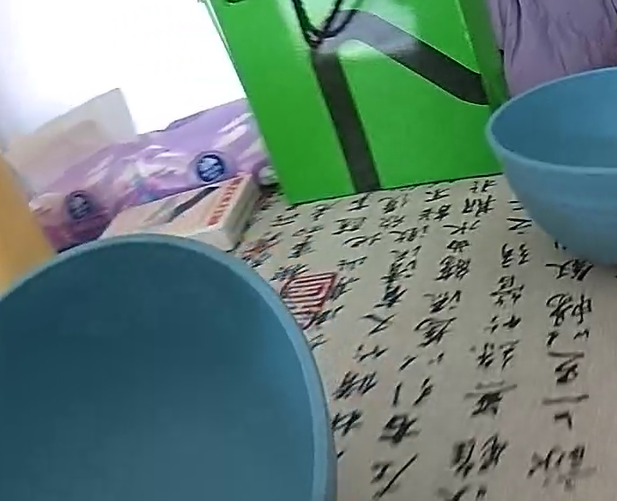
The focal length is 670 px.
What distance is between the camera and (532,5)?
0.932m

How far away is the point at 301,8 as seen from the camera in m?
0.424

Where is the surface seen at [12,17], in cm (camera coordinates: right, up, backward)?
(-142.3, 119.5, -291.9)

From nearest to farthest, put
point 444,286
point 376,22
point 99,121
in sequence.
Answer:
point 444,286, point 376,22, point 99,121

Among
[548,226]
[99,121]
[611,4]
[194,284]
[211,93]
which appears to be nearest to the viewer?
[194,284]

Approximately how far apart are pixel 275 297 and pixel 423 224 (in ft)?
0.879

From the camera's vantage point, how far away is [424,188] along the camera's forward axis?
0.452 metres

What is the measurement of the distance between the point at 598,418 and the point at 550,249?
0.416 ft

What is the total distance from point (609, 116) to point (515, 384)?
0.180 m

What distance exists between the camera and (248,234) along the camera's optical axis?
1.587 feet

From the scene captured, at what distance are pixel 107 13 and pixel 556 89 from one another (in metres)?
2.800

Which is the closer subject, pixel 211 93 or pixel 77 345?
pixel 77 345

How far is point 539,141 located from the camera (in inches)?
13.53

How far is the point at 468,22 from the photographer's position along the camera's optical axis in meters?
0.402

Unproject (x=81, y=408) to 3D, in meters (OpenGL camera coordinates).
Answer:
(-0.071, -0.047, -0.194)

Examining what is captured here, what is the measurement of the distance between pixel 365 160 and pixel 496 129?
0.154 meters

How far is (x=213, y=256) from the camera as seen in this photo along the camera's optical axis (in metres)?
0.166

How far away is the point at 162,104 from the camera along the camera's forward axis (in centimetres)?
294.0

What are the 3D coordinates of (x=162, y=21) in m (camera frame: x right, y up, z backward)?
(-0.617, 1.006, -2.726)

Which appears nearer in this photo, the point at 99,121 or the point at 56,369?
the point at 56,369

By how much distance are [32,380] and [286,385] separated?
84 millimetres

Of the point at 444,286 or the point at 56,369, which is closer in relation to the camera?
the point at 56,369

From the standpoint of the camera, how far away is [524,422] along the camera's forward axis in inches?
9.43
